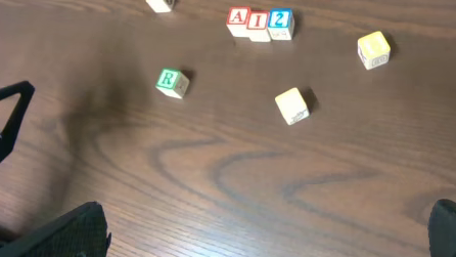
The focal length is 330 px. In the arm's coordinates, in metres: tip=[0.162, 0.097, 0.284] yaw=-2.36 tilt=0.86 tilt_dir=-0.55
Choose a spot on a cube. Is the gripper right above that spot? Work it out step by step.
Cube: pixel (373, 49)
Spot straight below the gripper: (337, 241)
Error right in the picture ≈ 0.061 m
Error up in the picture ≈ 0.212 m
Picture right, in the arm's axes = (cos(yaw), sin(yaw)) = (cos(-2.36), sin(-2.36)) = (-0.710, -0.704)
Picture up, in the arm's axes = (-sin(yaw), cos(yaw)) = (0.704, -0.710)
Move = error right · picture right + error up · picture up = 0.061 · (-0.710, -0.704) + 0.212 · (0.704, -0.710) = (0.106, -0.193) m
New position = tip + move = (0.162, 0.097) + (0.106, -0.193) = (0.268, -0.096) m
Length of the move = √(0.106² + (-0.193)²) = 0.220 m
Lined up (within 0.02 m)? 0.220 ≥ 0.02, so no
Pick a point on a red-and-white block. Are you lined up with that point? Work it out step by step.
Red-and-white block: pixel (239, 12)
Spot straight below the gripper: (337, 241)
Error right in the picture ≈ -0.109 m
Error up in the picture ≈ 0.297 m
Picture right, in the arm's axes = (cos(yaw), sin(yaw)) = (cos(-2.36), sin(-2.36)) = (-0.710, -0.704)
Picture up, in the arm's axes = (-sin(yaw), cos(yaw)) = (0.704, -0.710)
Move = error right · picture right + error up · picture up = -0.109 · (-0.710, -0.704) + 0.297 · (0.704, -0.710) = (0.286, -0.134) m
New position = tip + move = (0.162, 0.097) + (0.286, -0.134) = (0.448, -0.037) m
Length of the move = √(0.286² + (-0.134)²) = 0.316 m
Lined up (within 0.02 m)? 0.316 ≥ 0.02, so no
